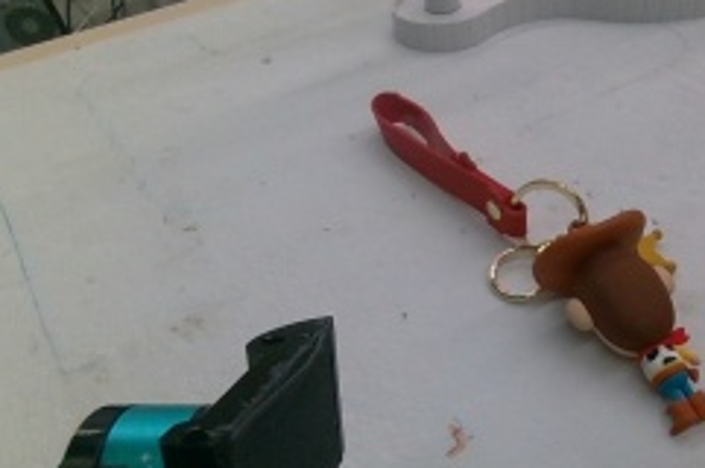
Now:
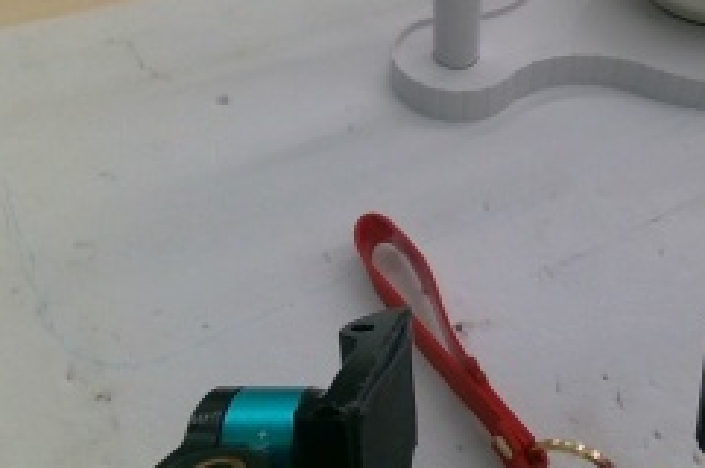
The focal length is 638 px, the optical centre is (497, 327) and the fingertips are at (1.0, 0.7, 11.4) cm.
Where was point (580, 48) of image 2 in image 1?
out of view
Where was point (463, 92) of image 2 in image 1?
[450, 24]
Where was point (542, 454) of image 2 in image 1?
[523, 204]
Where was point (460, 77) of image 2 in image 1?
[448, 17]
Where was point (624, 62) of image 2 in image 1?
out of view
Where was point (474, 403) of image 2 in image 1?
[466, 192]
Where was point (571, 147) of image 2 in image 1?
[541, 56]
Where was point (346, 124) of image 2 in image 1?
[361, 62]
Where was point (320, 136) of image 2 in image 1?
[341, 71]
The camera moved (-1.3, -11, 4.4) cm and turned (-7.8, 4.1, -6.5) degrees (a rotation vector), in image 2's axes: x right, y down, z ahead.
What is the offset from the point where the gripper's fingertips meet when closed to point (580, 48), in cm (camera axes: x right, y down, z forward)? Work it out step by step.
Match in image 1: out of view, so can't triangulate
Depth ≈ 29.2 cm
Right of the camera = (x - centre x) · depth / focal length = (580 - 497) · 29.2 / 638 = 3.8 cm
Down from the camera = (y - centre y) · depth / focal length = (48 - 327) · 29.2 / 638 = -12.8 cm
Offset = (right, down, depth) - fingertips = (3.8, -12.8, 29.2) - (1.0, 0.7, 11.4) = (2.8, -13.5, 17.8) cm
Between the fingers? no
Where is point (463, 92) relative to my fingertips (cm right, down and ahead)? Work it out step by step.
Match in image 1: (450, 24)
Lens distortion: small
With the camera's turn undone = (450, 24) rotated by (7.8, -4.1, 6.5) degrees = (441, -99)
Disparity in y = -99 - 92 = -191 px
Pixels from centre = -99 - 327 = -426 px
Depth = (focal length · move down - pixels from centre · move ahead) / disparity = (638 · (-11) - (-426) · 4.4) / (-191) = (-7018 - (-1874.4)) / (-191) = -5143.6 / (-191) = 26.9 cm
Right of the camera = (x - centre x) · depth / focal length = (463 - 497) · 26.9 / 638 = -1.4 cm
Down from the camera = (y - centre y) · depth / focal length = (92 - 327) · 26.9 / 638 = -9.9 cm
Offset = (right, down, depth) - fingertips = (-1.4, -9.9, 26.9) - (1.0, 0.7, 11.4) = (-2.4, -10.6, 15.5) cm
Between the fingers? no
